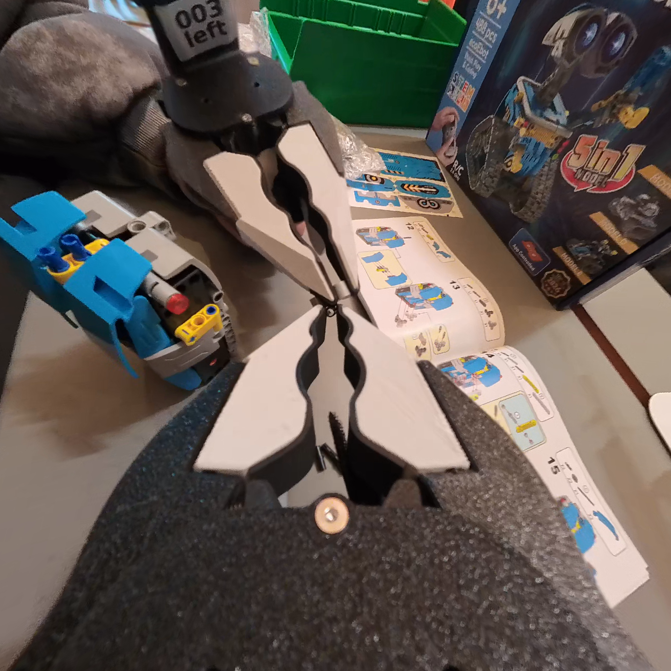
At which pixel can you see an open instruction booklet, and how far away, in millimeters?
(435, 301), 260 millimeters

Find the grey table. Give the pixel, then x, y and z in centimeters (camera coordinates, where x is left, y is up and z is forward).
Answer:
[91,454], at (14.7, -7.1, 16.9)

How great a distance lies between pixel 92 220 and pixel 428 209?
1.126 feet

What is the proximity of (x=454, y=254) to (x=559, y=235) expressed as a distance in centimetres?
10.0

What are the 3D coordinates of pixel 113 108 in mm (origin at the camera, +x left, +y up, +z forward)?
(171, 175, 218)

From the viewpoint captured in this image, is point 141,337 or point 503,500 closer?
point 503,500

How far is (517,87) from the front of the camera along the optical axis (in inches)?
11.48

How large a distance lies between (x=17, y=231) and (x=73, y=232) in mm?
15

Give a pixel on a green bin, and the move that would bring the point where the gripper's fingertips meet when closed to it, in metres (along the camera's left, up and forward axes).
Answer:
[363, 69], offset (-0.036, 0.323, 0.205)

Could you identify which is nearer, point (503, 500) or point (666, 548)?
point (503, 500)

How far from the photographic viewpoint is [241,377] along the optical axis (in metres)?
0.089

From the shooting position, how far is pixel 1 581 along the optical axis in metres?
0.138

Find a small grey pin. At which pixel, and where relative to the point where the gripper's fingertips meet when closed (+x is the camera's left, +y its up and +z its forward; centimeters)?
(341, 288), offset (-0.4, 0.9, -0.8)

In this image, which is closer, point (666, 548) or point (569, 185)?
point (666, 548)

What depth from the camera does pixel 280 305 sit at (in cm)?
24.7

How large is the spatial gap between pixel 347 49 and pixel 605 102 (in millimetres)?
275

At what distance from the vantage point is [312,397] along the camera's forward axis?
8.39 inches

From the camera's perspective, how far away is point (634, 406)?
0.269 metres

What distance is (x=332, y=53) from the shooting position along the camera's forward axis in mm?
333

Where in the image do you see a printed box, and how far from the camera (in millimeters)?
(566, 145), 264 millimeters

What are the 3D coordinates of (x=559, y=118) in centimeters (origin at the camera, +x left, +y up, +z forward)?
(-20.9, 20.2, 26.3)

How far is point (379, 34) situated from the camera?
0.328 meters
